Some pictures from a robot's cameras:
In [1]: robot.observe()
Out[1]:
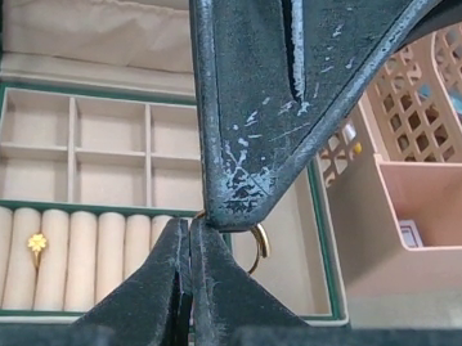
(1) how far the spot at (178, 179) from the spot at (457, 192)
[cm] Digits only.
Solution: 20.4
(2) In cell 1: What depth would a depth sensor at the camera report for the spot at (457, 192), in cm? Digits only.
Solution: 41.6
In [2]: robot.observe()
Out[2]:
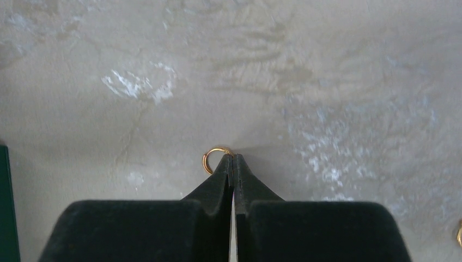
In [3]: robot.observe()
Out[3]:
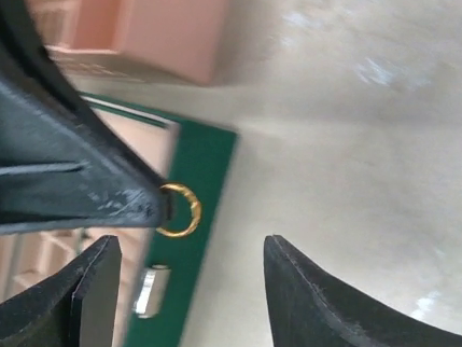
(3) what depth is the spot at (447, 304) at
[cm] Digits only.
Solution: 24.2
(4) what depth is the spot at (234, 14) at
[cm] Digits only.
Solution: 35.2
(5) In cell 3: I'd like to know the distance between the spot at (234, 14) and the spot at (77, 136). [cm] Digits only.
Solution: 22.4
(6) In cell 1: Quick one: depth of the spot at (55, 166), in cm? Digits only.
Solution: 35.9
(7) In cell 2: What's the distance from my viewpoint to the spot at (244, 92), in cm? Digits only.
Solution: 14.3
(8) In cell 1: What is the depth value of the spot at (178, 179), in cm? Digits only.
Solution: 38.2
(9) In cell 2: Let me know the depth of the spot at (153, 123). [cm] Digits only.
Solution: 15.2
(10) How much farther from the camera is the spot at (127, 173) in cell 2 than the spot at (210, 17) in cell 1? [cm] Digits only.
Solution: 3.3
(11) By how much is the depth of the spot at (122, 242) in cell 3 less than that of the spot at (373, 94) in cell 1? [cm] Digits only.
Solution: 20.2
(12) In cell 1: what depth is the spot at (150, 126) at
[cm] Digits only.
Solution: 39.0
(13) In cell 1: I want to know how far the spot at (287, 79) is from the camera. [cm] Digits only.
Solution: 13.3
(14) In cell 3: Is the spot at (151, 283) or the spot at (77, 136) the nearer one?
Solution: spot at (77, 136)
